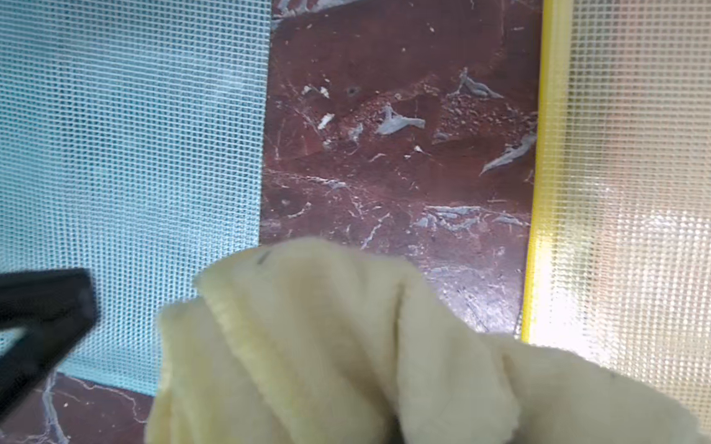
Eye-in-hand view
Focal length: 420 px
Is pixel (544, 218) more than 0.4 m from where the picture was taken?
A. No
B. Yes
A
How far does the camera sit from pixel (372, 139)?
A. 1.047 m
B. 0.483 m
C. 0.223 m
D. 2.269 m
C
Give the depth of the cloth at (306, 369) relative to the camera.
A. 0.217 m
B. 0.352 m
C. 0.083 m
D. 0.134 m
C
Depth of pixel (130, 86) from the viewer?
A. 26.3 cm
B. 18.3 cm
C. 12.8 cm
A
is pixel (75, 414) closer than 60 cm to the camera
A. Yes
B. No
A
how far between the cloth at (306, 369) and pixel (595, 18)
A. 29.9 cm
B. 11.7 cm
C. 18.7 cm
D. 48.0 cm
C
